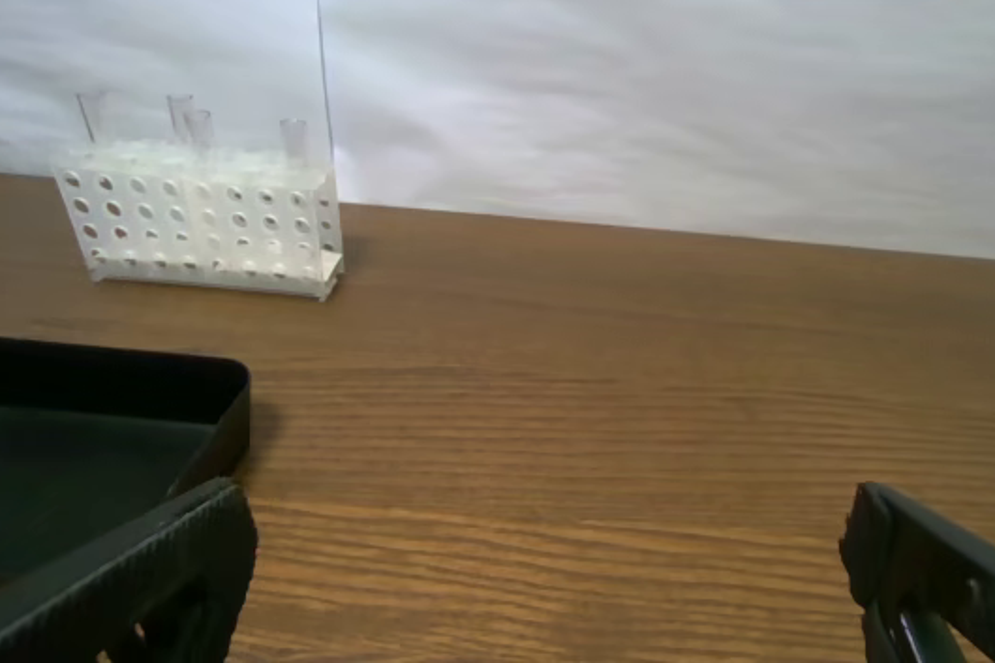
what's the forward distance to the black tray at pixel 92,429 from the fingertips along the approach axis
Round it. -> 6 in along the approach axis.
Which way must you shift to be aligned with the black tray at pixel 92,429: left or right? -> Left, no doubt.
